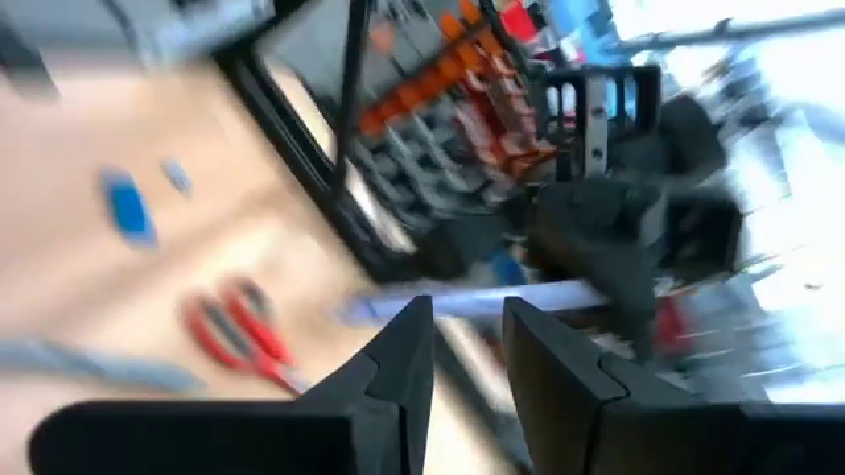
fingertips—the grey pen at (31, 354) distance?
10.3 inches
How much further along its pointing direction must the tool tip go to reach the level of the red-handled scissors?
8.0 inches
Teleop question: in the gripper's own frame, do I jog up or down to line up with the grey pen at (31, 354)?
down
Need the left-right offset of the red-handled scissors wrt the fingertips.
6.7 inches to the left
